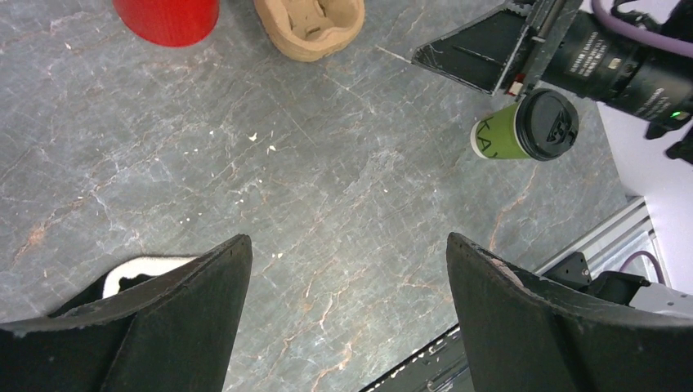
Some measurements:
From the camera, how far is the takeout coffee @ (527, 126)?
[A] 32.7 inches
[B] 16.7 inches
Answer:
B
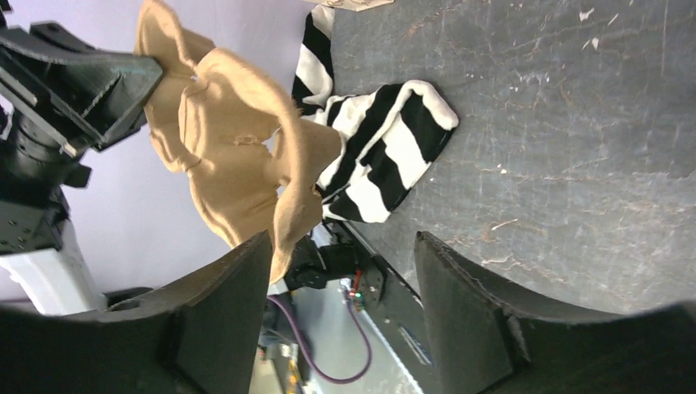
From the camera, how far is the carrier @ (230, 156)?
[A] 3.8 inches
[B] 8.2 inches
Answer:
B
